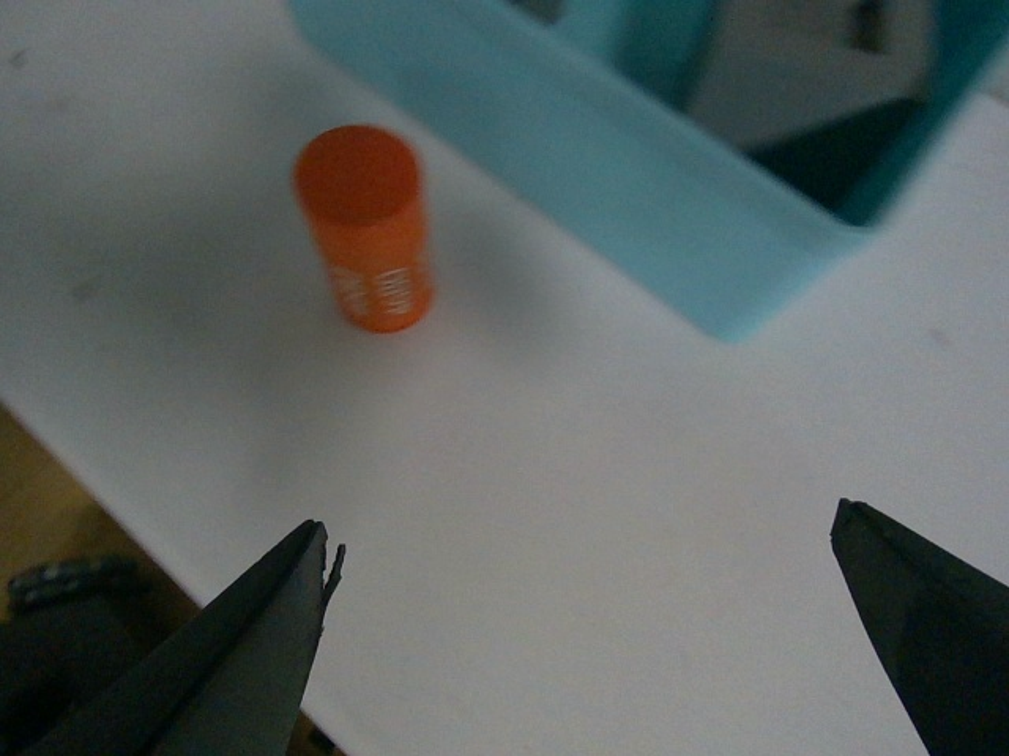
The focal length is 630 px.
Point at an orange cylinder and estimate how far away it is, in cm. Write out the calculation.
Position in the image: (358, 181)
Edge pixels: (317, 243), (425, 212)
Apparent size = sqrt((425 - 317)^2 + (243 - 212)^2) = 112 px
Real size: about 4.1 cm
Depth = focal length * real size / apparent size = 630 * 4.1 / 112 = 23.1 cm
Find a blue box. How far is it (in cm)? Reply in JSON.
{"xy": [562, 106], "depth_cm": 23.4}
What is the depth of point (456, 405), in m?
0.281
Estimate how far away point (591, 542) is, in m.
0.261
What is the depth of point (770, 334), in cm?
30.6
